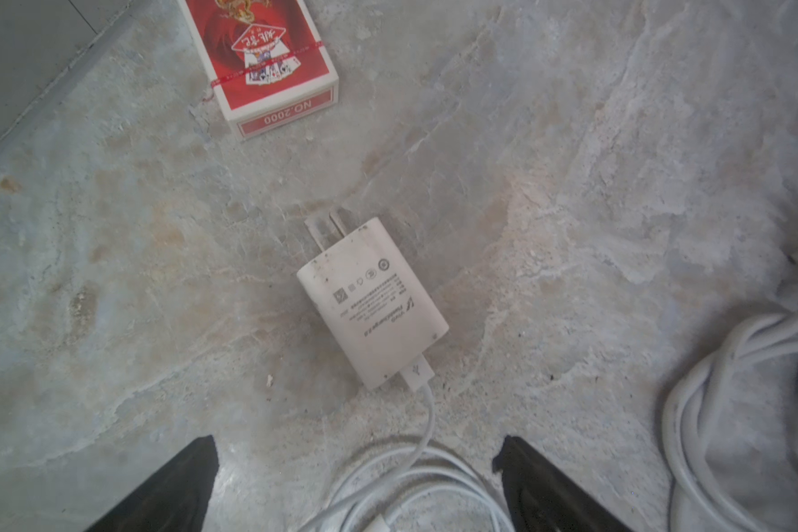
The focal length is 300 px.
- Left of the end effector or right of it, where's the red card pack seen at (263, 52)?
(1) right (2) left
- (2)
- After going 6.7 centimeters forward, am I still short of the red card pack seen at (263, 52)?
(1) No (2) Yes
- (2)
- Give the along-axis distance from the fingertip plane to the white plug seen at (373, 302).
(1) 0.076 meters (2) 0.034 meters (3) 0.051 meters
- (3)
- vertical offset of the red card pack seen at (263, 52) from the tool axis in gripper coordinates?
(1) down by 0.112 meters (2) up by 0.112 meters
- (2)
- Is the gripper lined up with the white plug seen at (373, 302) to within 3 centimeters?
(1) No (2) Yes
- (2)
